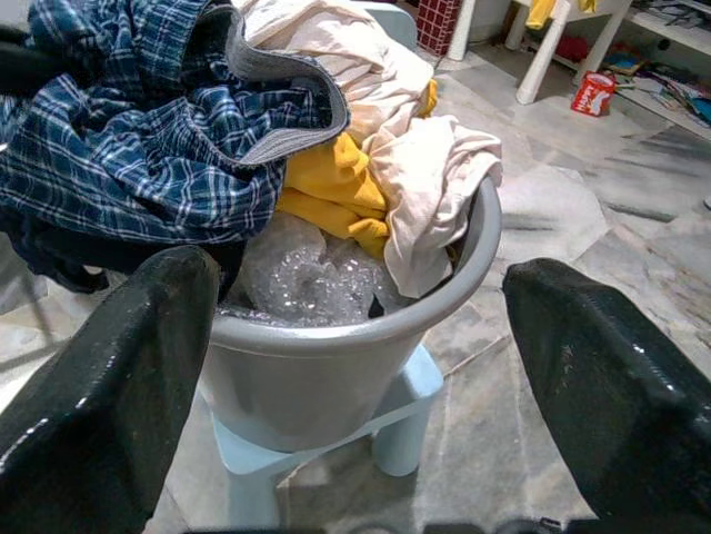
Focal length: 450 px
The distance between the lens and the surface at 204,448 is 817 mm.
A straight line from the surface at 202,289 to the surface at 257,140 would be 205 mm long.
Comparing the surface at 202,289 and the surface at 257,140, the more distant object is the surface at 257,140.
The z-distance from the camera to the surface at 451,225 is 372 mm.
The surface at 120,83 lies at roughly 292 mm from the camera.
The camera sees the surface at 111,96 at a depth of 291 mm.
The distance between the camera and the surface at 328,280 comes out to 313 mm.
